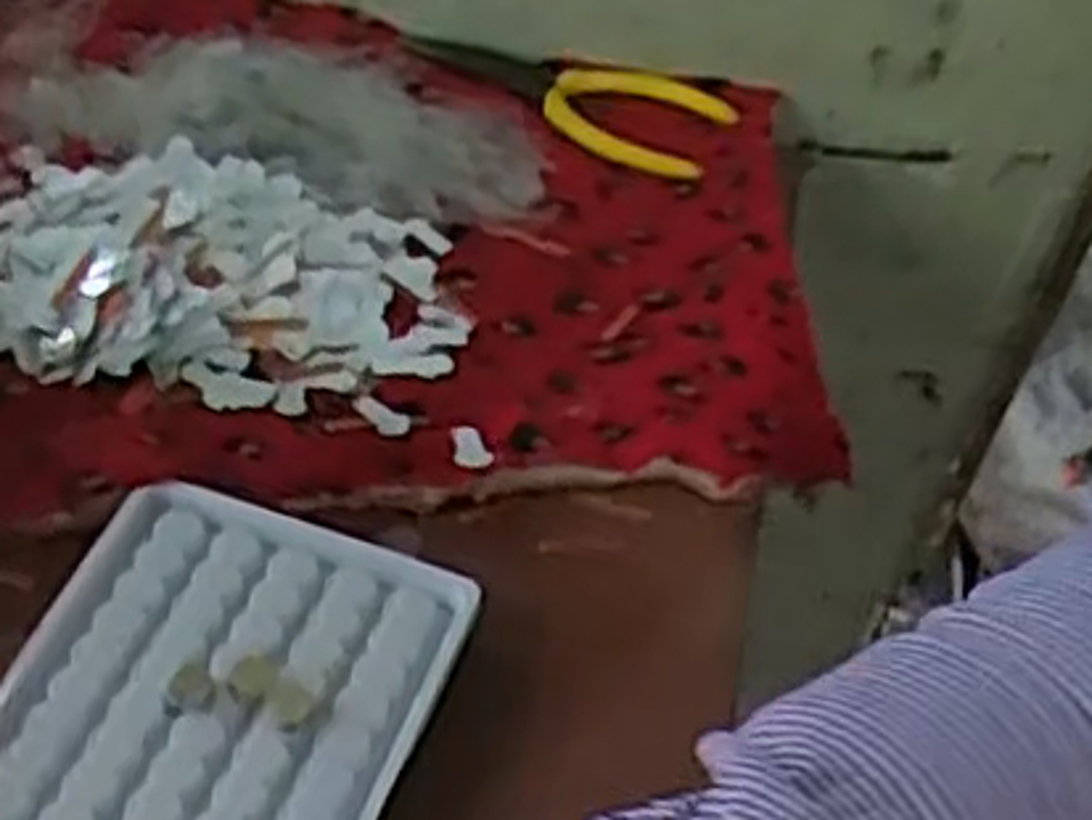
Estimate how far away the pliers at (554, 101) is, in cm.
61.0
